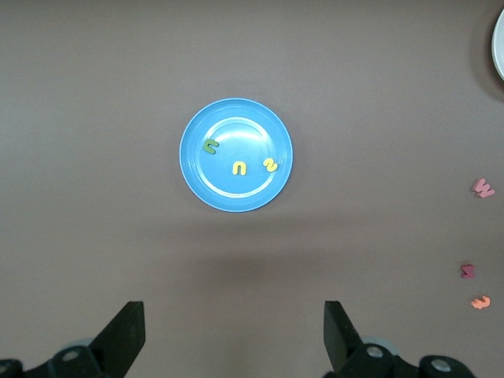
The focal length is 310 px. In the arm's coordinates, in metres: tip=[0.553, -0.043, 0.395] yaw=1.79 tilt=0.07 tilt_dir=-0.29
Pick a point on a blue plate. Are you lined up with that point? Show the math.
Blue plate: at (236, 118)
Spot straight below the gripper: (256, 194)
Gap right in the picture ≈ -0.031 m
Gap up in the picture ≈ 0.136 m
Picture right, in the arm's axes = (cos(yaw), sin(yaw)) = (cos(1.79), sin(1.79)) = (-0.217, 0.976)
Picture up, in the arm's axes = (-sin(yaw), cos(yaw)) = (-0.976, -0.217)
Move = gap right * picture right + gap up * picture up = -0.031 * (-0.217, 0.976) + 0.136 * (-0.976, -0.217) = (-0.126, -0.060) m
Goal = tip + move = (0.553, -0.043) + (-0.126, -0.060) = (0.427, -0.103) m
Distance to move = sqrt((-0.126)^2 + (-0.060)^2) = 0.140 m
Lined up (within 0.02 m)? 0.140 >= 0.02, so no
